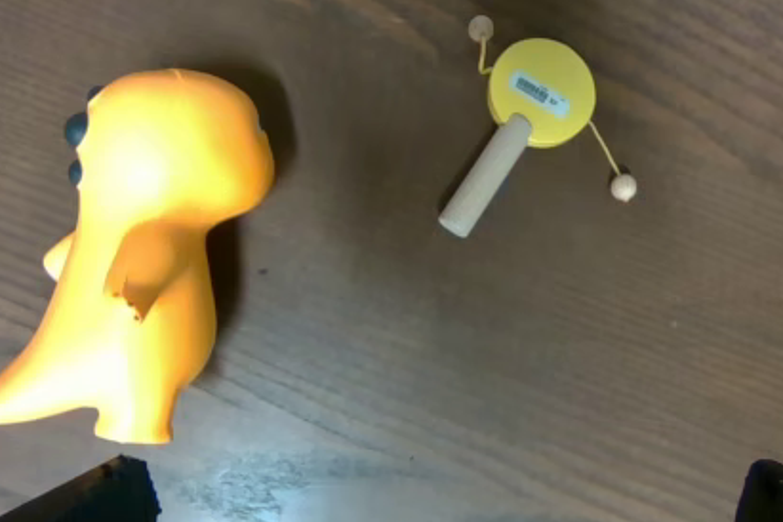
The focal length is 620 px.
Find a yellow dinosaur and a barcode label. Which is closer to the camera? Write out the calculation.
Yellow dinosaur: at (172, 168), depth ~ 21.6 cm
Barcode label: at (522, 82), depth ~ 28.0 cm
Comparison: 21.6 < 28.0
Closer: yellow dinosaur
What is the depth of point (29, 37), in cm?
26.8
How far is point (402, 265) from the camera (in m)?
0.282
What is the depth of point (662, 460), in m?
0.291
